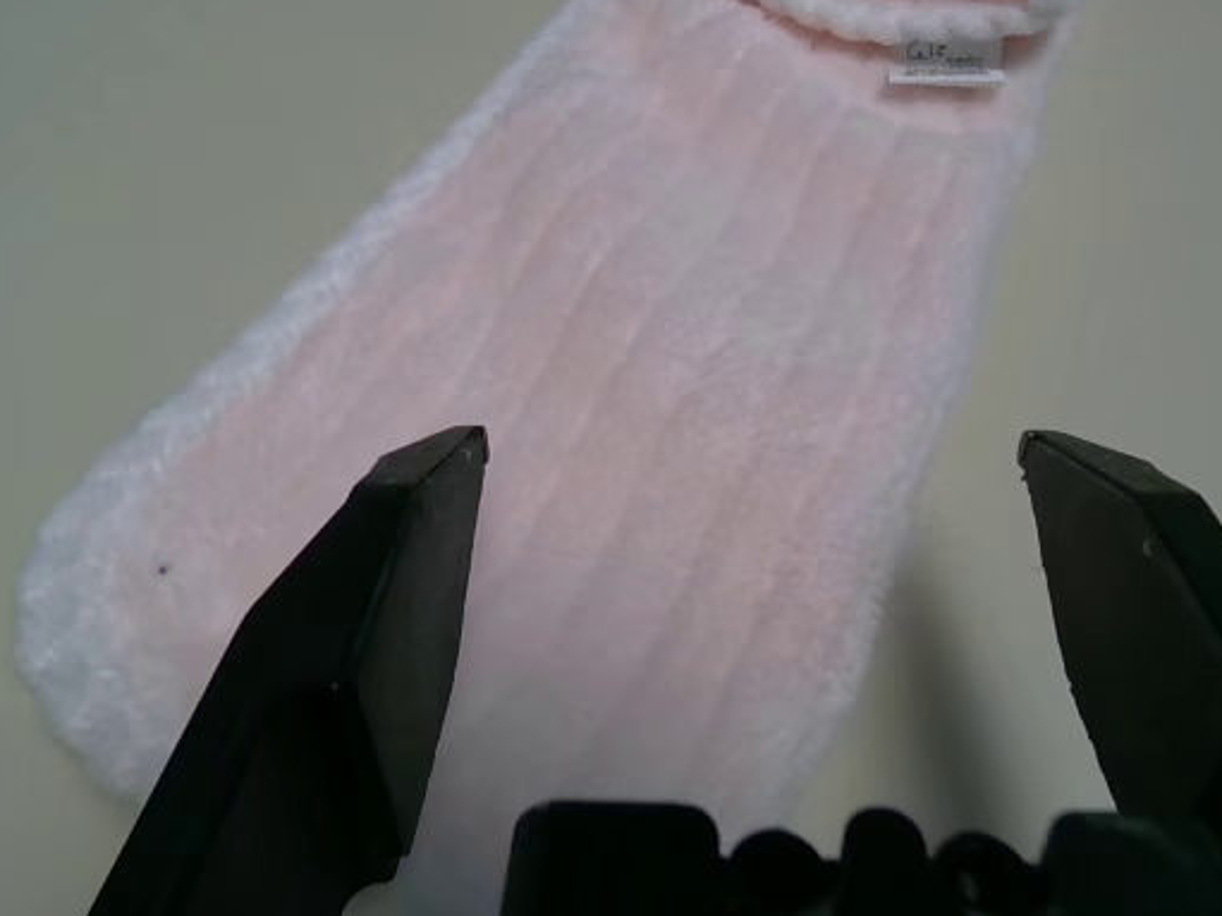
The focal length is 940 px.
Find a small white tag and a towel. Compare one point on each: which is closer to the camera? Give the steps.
Small white tag: pixel (929, 63), depth ~ 22.8 cm
Towel: pixel (689, 261), depth ~ 19.9 cm
Comparison: 19.9 < 22.8
Closer to the camera: towel
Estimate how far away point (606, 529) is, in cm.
16.2
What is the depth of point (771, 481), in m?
0.17
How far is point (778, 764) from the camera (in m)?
0.14
